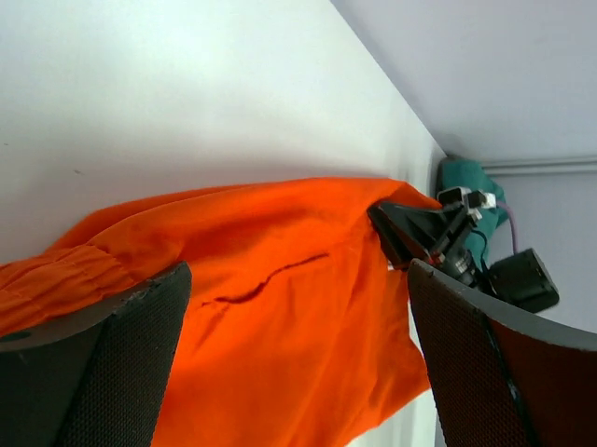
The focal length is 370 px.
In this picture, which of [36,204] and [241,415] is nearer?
[36,204]

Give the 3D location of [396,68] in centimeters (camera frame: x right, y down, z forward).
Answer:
(13.0, -20.6, 46.7)

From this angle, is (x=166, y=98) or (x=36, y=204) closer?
(x=36, y=204)

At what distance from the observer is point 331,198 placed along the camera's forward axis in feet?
1.032

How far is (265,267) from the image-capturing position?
0.237m

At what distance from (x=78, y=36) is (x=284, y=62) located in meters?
0.161

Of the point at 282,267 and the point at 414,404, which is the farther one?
the point at 414,404

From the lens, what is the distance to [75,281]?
128mm

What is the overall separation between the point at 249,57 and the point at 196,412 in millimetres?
230

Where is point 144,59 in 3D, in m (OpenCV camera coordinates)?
(-0.081, -0.087, 0.186)

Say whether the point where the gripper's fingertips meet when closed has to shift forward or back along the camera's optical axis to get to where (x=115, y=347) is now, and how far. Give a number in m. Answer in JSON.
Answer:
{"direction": "back", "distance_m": 0.060}

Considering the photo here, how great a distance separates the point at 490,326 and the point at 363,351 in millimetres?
299

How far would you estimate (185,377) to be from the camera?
192mm

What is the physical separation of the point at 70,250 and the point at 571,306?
914mm

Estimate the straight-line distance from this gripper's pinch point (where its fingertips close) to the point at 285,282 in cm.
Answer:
11.7

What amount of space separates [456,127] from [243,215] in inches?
21.48

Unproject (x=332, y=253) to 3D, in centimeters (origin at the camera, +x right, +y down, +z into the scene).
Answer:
(3.0, 2.6, 32.2)

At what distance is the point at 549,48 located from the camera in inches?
15.34

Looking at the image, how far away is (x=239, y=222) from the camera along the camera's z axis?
8.54 inches

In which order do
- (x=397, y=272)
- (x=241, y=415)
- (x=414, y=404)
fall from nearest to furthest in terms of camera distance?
(x=241, y=415), (x=397, y=272), (x=414, y=404)

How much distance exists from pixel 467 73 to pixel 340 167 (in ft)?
0.783

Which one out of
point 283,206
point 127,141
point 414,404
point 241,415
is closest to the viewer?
point 127,141

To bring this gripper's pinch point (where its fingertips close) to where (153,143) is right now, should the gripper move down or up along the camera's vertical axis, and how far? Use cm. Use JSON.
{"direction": "up", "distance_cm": 6.2}

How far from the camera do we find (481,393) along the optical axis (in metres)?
0.088

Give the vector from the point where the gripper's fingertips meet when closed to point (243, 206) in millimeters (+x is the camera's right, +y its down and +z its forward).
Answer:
(-31, -29, 68)

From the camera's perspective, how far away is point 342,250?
1.109 feet

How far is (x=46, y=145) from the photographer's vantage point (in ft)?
0.493
